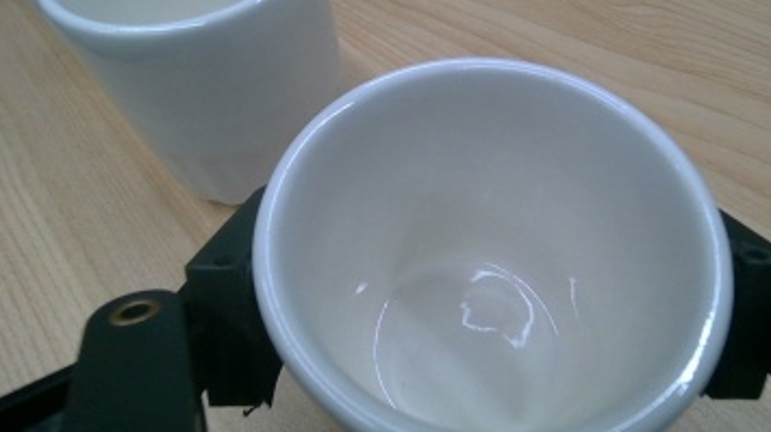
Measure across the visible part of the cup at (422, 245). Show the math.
True size ≈ 6.9 cm
Opposite edges: (255, 245), (728, 245)
Apparent size = 728 - 255 = 473 px
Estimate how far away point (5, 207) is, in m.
0.149
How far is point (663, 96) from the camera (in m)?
0.175
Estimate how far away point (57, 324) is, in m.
0.127
